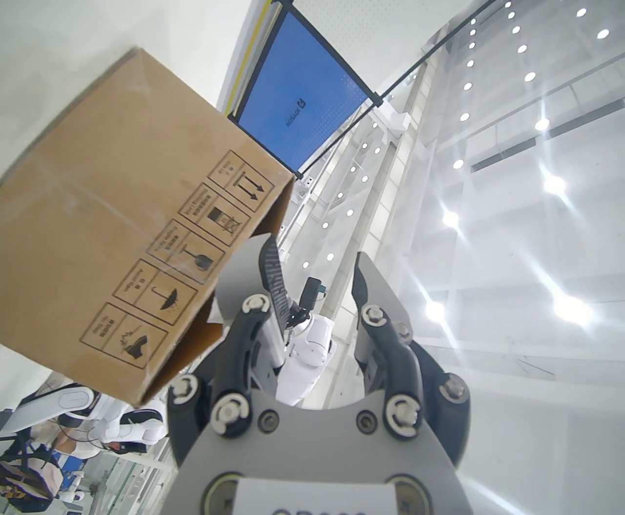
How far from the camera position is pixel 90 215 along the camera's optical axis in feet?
0.514

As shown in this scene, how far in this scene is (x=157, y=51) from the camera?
189 mm

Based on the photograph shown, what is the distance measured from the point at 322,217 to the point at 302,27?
6.313 meters

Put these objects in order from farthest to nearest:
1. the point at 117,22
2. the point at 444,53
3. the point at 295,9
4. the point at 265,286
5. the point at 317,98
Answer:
the point at 444,53 → the point at 317,98 → the point at 295,9 → the point at 117,22 → the point at 265,286

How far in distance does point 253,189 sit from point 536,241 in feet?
18.452

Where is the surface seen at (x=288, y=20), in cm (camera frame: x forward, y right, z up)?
(178.8, -25.6, 194.1)

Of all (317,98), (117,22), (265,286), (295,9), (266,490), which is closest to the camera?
(266,490)

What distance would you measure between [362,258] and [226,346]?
7.4cm

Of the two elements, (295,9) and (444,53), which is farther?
(444,53)

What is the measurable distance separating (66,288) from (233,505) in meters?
0.189

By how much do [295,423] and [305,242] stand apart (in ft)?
25.871

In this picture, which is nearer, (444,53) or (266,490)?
(266,490)

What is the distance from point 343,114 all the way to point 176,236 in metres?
2.543

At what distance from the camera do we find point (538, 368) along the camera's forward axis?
11.640ft

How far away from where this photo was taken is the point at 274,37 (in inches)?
76.27

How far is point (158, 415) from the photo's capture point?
1.496 metres

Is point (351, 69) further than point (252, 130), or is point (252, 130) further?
point (252, 130)

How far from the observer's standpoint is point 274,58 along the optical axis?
2.087 m

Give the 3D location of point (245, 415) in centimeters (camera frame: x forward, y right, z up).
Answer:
(6.0, -1.9, -4.2)

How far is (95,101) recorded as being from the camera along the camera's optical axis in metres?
0.156

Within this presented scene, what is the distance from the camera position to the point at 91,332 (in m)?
0.156

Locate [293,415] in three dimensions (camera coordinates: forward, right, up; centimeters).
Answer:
(6.3, -0.7, -4.3)

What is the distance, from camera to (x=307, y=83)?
2.156 metres
